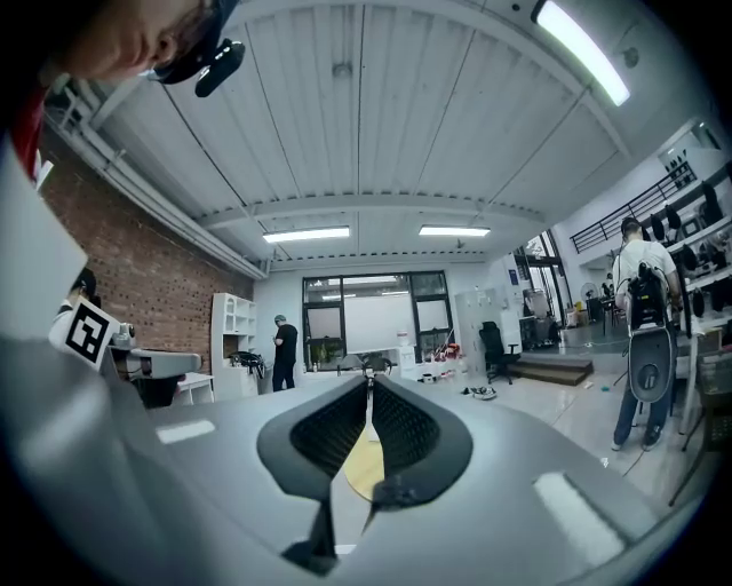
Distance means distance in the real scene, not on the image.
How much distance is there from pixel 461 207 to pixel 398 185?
2.978 feet

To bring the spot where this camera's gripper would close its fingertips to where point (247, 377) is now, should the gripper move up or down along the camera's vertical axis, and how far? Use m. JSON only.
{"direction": "down", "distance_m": 1.224}

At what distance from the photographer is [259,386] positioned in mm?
2748

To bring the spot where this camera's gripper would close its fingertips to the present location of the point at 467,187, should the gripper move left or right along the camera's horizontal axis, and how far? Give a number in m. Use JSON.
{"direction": "right", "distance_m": 1.275}

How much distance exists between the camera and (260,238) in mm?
2634

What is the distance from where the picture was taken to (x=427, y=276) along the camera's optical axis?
4.085 meters

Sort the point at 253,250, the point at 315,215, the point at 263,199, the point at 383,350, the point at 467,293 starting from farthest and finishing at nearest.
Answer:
the point at 383,350 > the point at 467,293 > the point at 253,250 > the point at 315,215 > the point at 263,199

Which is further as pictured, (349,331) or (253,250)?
(349,331)

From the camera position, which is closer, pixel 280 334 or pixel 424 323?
pixel 280 334

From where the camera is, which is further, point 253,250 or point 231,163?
point 253,250

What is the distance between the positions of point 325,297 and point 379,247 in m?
1.634

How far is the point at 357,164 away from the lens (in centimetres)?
153.4

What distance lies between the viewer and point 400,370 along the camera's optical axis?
3004mm

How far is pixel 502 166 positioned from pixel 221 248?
3.879 m

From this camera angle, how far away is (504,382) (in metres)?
2.305

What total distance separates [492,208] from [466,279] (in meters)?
2.105

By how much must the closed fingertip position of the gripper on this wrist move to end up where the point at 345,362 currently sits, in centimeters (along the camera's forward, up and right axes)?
(310.3, -133.0, -41.7)

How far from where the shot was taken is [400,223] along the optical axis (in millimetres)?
2655

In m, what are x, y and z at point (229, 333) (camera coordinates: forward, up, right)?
(2.221, -0.657, -2.147)

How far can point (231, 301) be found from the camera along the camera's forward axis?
7.934 feet

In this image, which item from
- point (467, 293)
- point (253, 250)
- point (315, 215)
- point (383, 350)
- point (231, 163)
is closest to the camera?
point (231, 163)

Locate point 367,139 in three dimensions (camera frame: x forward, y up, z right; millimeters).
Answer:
(1258, 1371, 0)

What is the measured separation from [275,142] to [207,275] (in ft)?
7.385

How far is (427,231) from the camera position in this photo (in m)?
2.220

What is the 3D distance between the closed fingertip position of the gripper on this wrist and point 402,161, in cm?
201.4

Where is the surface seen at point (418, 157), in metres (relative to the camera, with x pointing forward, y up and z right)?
(1.464, 1.364, 0.512)

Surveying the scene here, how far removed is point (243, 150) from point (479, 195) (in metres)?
2.822
